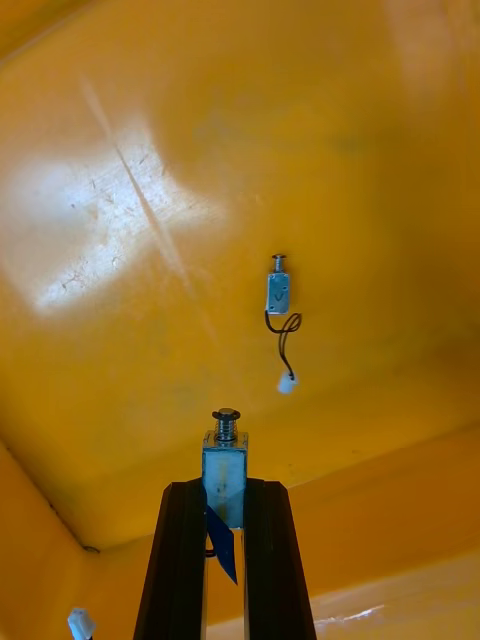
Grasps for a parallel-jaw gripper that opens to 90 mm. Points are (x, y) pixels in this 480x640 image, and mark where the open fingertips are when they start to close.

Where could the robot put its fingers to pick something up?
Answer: [[243, 280], [308, 280]]

